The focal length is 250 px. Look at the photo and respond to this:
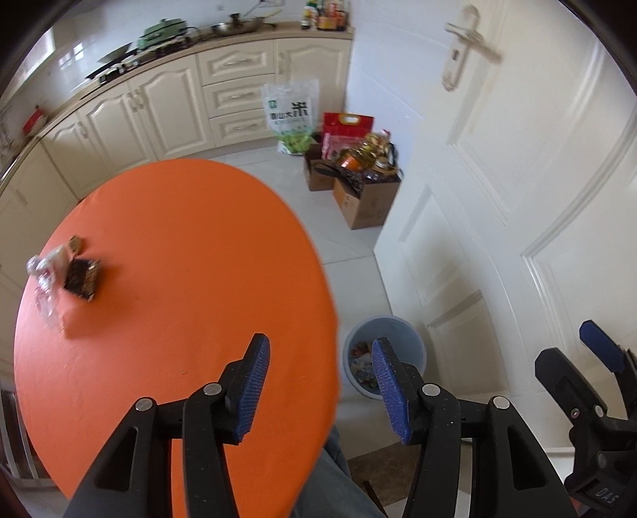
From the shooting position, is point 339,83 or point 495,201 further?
point 339,83

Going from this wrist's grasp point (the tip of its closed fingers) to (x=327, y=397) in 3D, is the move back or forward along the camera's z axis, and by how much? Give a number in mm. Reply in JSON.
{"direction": "forward", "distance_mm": 68}

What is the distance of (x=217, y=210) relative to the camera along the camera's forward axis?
0.310m

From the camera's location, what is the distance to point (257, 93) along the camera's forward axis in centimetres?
118.4

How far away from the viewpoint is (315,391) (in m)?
0.201

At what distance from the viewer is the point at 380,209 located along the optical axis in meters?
1.168

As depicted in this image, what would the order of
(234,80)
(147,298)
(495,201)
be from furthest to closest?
(234,80) → (495,201) → (147,298)

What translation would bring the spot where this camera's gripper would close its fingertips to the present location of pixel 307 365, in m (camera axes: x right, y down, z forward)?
(-0.012, 0.039, 0.086)

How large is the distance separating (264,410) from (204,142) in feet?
5.606

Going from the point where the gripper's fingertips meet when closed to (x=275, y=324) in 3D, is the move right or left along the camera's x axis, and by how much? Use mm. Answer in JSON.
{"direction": "left", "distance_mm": 44}

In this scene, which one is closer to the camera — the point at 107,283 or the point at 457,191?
the point at 107,283

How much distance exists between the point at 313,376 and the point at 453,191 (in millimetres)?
575

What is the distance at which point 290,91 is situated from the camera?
117.0 centimetres

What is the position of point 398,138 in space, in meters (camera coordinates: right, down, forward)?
(0.327, -0.602, 0.941)

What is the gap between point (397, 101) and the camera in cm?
85.4

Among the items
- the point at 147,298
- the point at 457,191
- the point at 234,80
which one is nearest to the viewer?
the point at 147,298

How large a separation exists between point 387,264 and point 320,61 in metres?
1.216

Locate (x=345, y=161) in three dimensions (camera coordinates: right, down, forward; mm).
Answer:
(109, -537, 1076)

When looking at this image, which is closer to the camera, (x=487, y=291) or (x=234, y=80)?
(x=487, y=291)

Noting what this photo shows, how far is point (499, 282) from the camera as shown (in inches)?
17.85

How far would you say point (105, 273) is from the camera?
0.258 m

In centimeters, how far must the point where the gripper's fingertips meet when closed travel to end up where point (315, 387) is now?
9.1

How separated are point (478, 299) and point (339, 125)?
3.442ft

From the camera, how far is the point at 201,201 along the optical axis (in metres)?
0.318

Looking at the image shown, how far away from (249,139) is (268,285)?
61.71 inches

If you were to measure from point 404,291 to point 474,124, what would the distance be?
0.652m

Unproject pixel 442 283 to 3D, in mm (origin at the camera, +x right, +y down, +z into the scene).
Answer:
(348, 10, 689)
